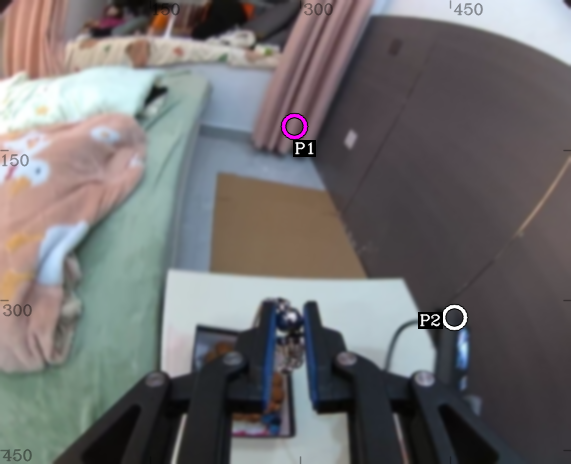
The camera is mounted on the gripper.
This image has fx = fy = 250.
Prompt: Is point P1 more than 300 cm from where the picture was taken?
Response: no

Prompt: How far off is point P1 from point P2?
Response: 153.9 cm

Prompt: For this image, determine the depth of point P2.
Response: 19.5 cm

